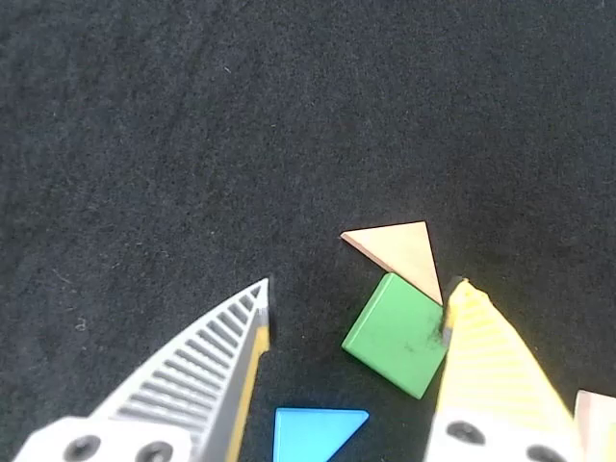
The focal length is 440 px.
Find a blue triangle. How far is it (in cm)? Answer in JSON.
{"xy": [313, 427], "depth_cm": 16.0}
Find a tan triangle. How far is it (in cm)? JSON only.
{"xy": [399, 252], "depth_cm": 17.8}
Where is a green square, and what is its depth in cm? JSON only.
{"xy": [397, 333], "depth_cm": 16.5}
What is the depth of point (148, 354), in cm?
16.1
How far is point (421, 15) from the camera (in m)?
0.200
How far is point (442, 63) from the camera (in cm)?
19.8
